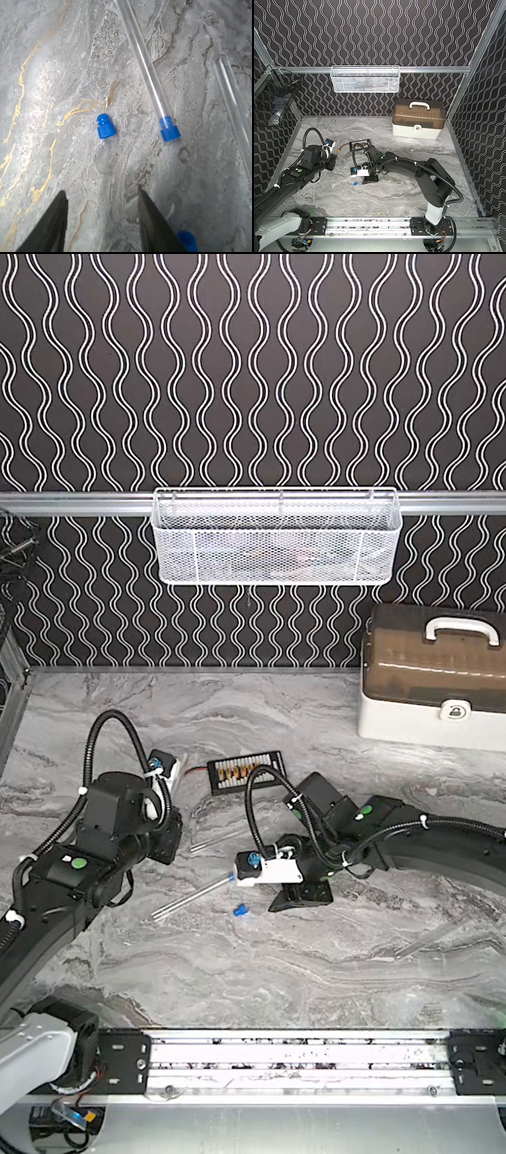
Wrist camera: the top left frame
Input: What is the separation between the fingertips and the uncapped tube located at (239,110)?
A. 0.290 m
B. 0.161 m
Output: B
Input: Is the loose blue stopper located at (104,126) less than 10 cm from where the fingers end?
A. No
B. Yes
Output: B
